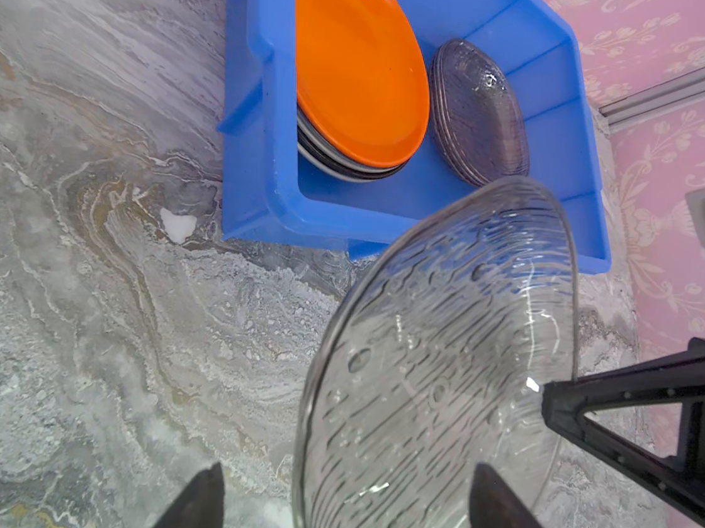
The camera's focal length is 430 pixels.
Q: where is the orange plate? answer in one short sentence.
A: the orange plate is in the blue rack, on top of some other plates.
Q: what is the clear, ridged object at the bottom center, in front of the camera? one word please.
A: plate
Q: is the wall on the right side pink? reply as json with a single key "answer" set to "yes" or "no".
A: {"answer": "yes"}
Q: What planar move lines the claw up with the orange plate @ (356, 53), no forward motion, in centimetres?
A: right by 1.1 / up by 6.6
